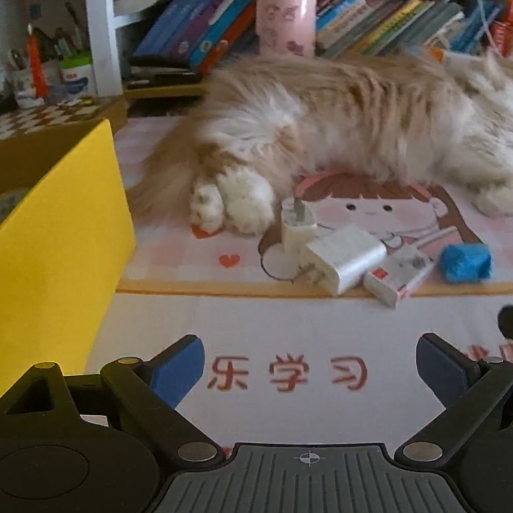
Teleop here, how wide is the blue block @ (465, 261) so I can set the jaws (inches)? approximately 1.3 in
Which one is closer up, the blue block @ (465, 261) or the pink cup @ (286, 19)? the blue block
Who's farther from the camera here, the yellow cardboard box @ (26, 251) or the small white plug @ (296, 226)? the small white plug
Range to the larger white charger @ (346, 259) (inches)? approximately 10.7 in
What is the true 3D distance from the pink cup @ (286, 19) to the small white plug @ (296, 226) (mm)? approximately 349 mm
